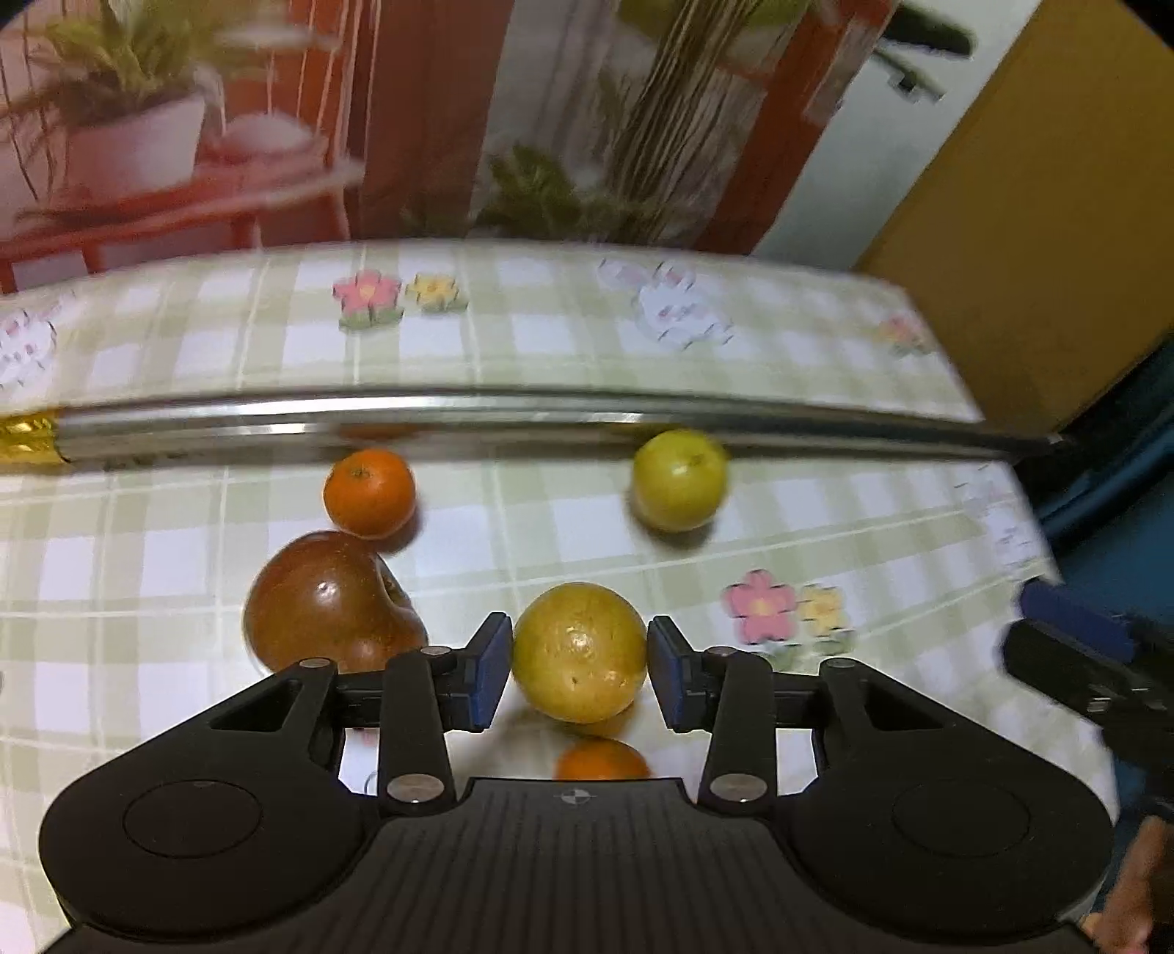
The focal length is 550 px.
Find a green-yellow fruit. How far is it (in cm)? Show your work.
Position in the image: (679, 472)
Endpoints: (677, 531), (681, 429)
Apparent size = √((681 - 677)² + (531 - 429)²) = 102 px
Physical size ≈ 4.7 cm
Depth = focal length · physical size / apparent size = 550 · 4.7 / 102 = 25.3 cm
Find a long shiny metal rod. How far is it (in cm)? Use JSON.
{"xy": [360, 415], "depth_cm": 22.9}
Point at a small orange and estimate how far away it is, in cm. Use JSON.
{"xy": [368, 494], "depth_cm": 21.0}
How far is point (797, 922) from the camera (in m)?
0.04
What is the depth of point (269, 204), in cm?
40.8
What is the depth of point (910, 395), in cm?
39.7
